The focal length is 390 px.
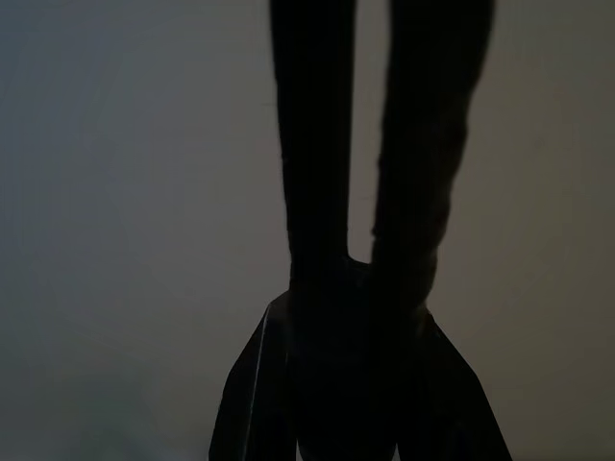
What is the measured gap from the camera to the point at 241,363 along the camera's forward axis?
2.93 inches

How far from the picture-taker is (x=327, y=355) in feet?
0.274

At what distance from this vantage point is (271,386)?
6.7 centimetres
